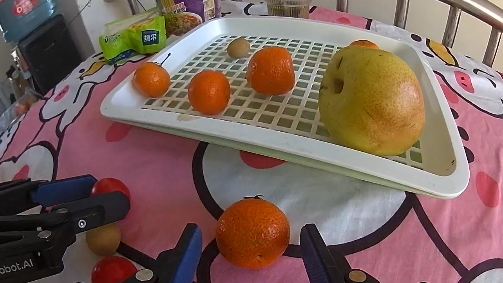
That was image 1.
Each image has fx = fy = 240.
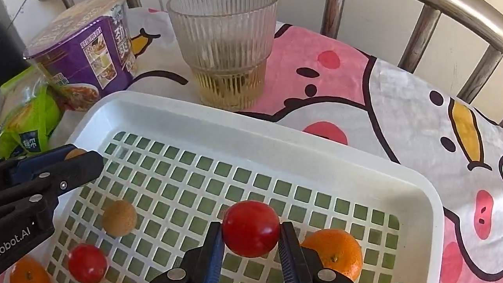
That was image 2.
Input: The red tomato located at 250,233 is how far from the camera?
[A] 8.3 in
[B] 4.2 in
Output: B
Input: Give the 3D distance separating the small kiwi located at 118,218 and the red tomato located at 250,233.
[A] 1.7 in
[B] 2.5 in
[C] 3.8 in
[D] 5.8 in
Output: C
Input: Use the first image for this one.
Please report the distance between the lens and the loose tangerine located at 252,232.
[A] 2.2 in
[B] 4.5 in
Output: B
